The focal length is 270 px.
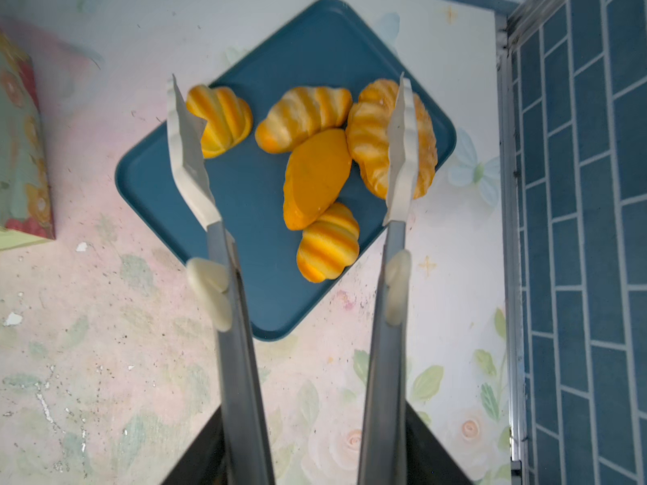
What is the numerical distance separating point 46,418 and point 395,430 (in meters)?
0.387

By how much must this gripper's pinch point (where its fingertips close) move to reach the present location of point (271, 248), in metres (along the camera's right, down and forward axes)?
(-0.058, -0.046, 0.241)

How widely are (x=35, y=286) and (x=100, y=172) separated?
13.5cm

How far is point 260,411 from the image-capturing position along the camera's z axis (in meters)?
0.070

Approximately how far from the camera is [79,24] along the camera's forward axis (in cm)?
33.0

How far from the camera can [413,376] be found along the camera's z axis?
349 millimetres

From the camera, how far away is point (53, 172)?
0.985 ft

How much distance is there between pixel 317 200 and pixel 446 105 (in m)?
0.271

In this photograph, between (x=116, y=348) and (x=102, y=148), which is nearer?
(x=116, y=348)

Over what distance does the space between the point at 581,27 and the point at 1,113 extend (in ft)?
2.279

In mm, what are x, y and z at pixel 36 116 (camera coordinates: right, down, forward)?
(-321, -132, 296)

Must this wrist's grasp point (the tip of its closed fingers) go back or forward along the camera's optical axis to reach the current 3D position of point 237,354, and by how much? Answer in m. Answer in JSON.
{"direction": "back", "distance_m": 0.017}

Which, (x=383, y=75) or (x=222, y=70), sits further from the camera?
(x=383, y=75)

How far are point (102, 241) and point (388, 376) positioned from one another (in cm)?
35.4

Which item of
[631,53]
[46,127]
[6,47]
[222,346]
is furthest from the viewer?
[631,53]

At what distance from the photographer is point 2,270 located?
27.6 centimetres

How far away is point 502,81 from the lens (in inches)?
18.68

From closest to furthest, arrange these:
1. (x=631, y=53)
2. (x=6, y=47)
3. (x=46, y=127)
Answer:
(x=6, y=47) < (x=46, y=127) < (x=631, y=53)

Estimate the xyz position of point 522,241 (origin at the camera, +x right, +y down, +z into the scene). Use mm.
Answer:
(322, -1, 464)

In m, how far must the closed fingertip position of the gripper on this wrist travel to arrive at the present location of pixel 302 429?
0.268

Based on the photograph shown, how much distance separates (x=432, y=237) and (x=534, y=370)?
9.92 inches

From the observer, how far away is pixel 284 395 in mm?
314

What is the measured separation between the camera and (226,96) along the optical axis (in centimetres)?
30.6

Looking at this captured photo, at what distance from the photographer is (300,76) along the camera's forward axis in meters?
0.374

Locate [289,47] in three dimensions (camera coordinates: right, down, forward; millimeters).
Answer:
(-47, -245, 378)

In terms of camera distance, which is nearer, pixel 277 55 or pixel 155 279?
pixel 155 279

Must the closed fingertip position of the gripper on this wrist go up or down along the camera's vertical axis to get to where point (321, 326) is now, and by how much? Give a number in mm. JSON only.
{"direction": "down", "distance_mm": 44}
